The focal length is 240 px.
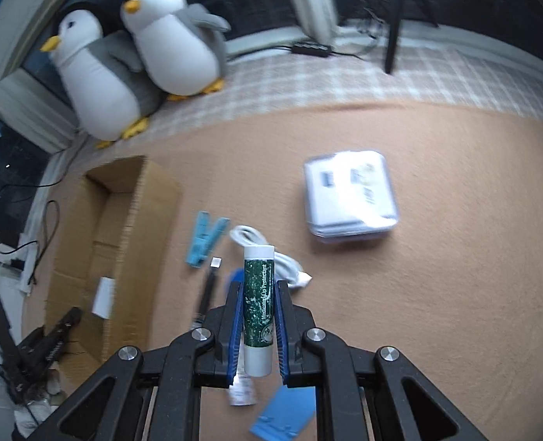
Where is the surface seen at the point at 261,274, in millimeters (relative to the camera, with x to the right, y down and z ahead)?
(-5, 25, 110)

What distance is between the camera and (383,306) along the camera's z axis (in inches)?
6.50

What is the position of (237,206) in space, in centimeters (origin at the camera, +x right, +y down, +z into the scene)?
(-3.4, -1.4, 23.7)

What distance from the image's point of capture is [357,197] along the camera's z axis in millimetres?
178

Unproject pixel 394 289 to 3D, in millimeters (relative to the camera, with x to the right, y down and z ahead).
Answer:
(98, 54, 167)

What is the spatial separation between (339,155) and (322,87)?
134 millimetres

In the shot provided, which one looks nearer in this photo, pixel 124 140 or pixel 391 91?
pixel 391 91

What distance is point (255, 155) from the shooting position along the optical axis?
25.3cm

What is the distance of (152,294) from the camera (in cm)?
22.0

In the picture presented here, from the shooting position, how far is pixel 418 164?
195 millimetres

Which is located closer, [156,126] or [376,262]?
[376,262]

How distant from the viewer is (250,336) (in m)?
0.11

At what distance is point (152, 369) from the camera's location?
59 millimetres

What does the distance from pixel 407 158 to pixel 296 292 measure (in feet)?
0.54

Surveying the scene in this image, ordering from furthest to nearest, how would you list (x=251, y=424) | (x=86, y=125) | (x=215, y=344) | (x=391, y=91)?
(x=86, y=125) > (x=391, y=91) > (x=251, y=424) > (x=215, y=344)

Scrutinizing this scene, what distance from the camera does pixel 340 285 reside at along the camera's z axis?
182 millimetres

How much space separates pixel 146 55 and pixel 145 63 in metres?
0.02

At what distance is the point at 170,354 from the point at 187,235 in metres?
0.19

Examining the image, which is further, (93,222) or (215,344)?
(93,222)

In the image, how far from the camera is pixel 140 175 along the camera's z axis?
25.1cm

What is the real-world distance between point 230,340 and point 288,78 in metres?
0.33

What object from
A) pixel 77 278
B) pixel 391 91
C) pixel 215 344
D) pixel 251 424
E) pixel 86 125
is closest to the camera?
pixel 215 344

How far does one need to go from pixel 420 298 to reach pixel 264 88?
30.5 cm
